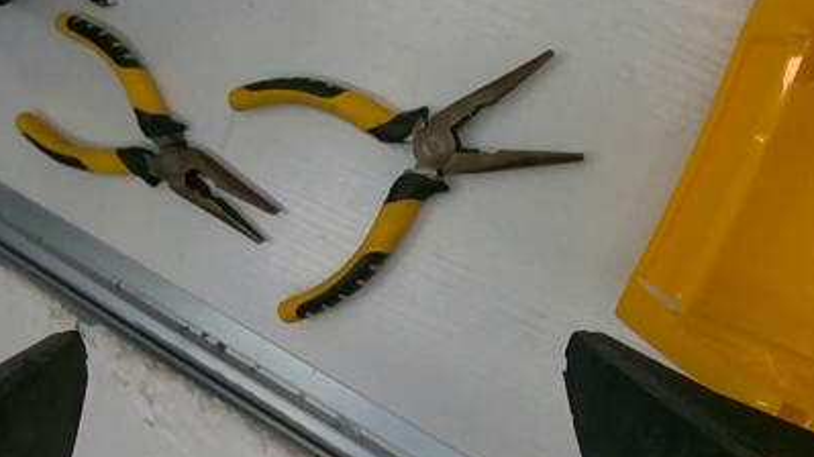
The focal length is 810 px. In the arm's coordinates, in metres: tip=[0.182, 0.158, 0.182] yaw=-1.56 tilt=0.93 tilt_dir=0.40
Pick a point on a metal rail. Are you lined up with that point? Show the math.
Metal rail: at (284, 362)
Spot straight below the gripper: (545, 279)
Offset right in the image ≈ -0.121 m
Offset up in the image ≈ -0.042 m
Image right, in the arm's axes = (cos(yaw), sin(yaw)) = (cos(-1.56), sin(-1.56)) = (0.011, -1.000)
Image up, in the arm's axes = (-sin(yaw), cos(yaw)) = (1.000, 0.011)
Move = offset right × image right + offset up × image up = -0.121 × (0.011, -1.000) + (-0.042) × (1.000, 0.011) = (-0.043, 0.121) m
New position = tip + move = (0.182, 0.158) + (-0.043, 0.121) = (0.139, 0.279) m
Length of the move = √((-0.043)² + 0.121²) = 0.128 m
Lined up (within 0.02 m)? 0.128 ≥ 0.02, so no
